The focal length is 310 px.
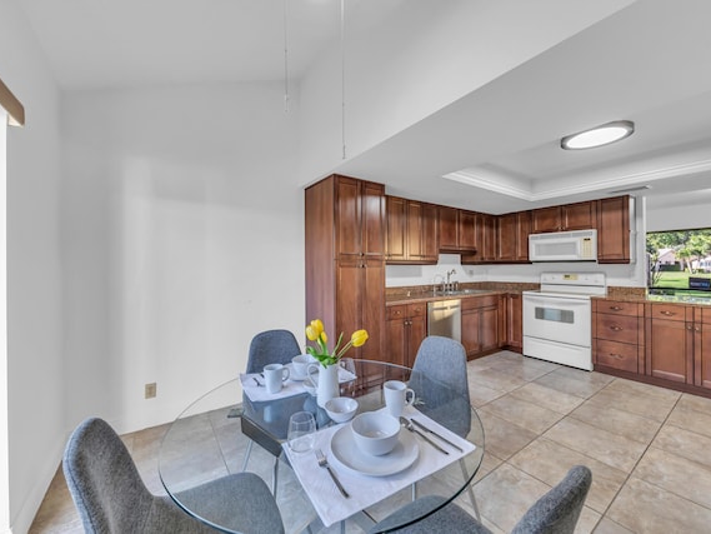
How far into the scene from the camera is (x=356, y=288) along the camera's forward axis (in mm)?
2959

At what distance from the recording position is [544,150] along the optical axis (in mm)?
3088

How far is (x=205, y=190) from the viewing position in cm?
269

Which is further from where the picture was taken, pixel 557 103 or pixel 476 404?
pixel 476 404

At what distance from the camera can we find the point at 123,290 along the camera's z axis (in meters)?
2.39

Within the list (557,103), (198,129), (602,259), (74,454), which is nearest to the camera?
(74,454)

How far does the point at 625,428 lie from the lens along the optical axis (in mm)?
2521

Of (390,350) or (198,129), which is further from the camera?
(390,350)

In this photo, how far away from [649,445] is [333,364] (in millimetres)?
2533

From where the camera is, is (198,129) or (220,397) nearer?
(220,397)

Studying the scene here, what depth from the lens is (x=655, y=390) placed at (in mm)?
3269

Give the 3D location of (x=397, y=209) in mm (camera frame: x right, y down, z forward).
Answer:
(518, -700, 3810)

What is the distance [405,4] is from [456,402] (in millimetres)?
2282

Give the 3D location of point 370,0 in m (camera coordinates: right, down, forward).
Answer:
(0.09, -1.66, 1.95)

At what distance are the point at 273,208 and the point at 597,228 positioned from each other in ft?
13.0

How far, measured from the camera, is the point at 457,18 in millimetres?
1558

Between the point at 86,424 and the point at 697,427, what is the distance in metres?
3.99

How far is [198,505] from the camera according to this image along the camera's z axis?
1023 mm

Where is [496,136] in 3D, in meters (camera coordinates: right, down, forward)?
(0.93, -0.85, 2.06)

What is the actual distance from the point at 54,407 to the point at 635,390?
504 centimetres

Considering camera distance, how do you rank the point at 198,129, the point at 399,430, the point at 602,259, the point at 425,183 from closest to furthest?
1. the point at 399,430
2. the point at 198,129
3. the point at 425,183
4. the point at 602,259

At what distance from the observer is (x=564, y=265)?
4.53 metres

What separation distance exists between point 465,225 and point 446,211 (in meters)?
0.48
